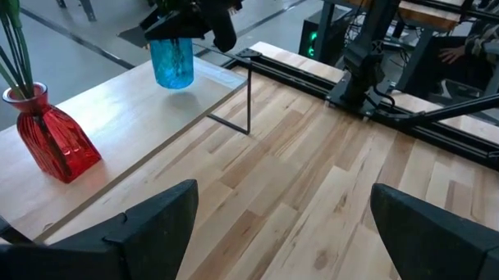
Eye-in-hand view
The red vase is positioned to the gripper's left.
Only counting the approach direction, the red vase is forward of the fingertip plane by 18.7 cm.
